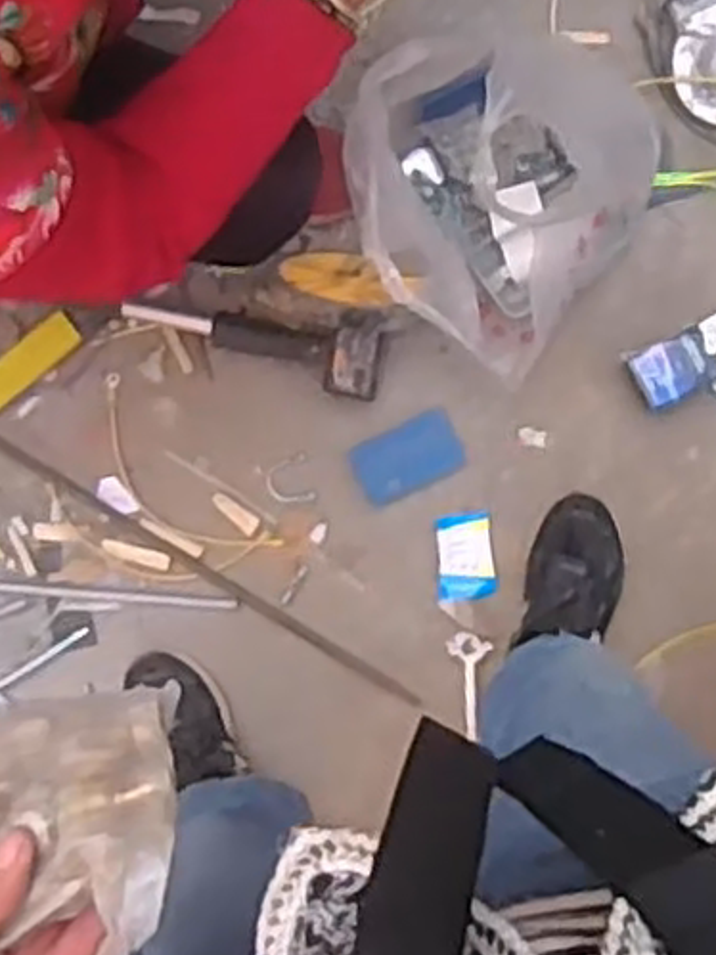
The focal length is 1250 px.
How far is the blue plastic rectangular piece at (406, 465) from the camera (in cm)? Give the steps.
Edges: (355, 483), (457, 435)
Real size: about 10.9 cm
Size in pixels = sqrt((457 - 355)^2 + (483 - 435)^2) = 113 px
Depth = focal length * real size / size in pixels = 1250 * 10.9 / 113 = 120.6 cm
